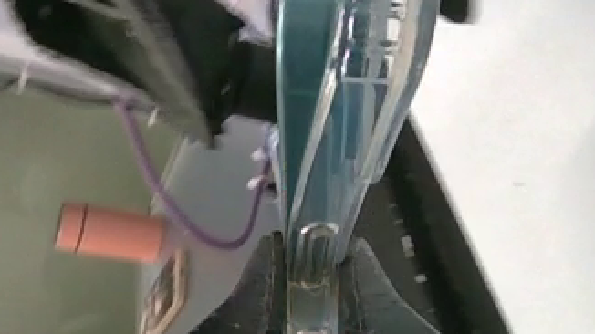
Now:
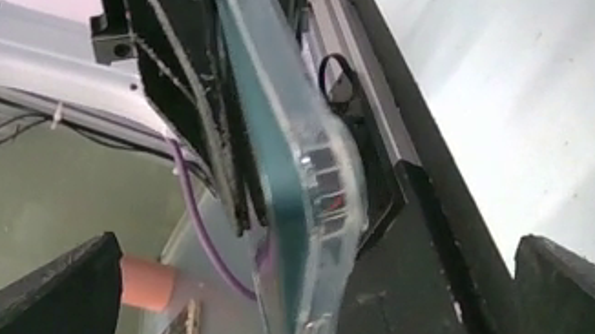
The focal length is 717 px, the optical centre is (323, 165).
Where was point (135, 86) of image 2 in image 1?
hidden
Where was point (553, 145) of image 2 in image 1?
[490, 68]
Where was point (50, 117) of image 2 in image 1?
[14, 81]
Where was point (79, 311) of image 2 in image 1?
on the gripper
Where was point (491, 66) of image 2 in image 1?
out of view
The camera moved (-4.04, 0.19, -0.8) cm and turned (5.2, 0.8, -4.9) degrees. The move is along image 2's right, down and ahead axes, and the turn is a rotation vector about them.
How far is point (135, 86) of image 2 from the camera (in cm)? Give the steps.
Same point in image 1: hidden, so can't triangulate
Depth ≈ 51.8 cm
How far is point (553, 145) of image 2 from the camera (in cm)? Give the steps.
Same point in image 1: (490, 68)
Lens distortion: small
Corrected for the turn = (490, 68) rotated by (-5.2, -0.8, 4.9) degrees = (483, 148)
Disparity in x = 483 - 553 = -70 px
Pixels from centre = 483 - 323 = 160 px
Depth = (focal length * move right - pixels from centre * move ahead) / disparity = (717 * (-4.04) - 160 * (-0.8)) / (-70) = (-2896.68 - (-128)) / (-70) = -2768.68 / (-70) = 39.6 cm
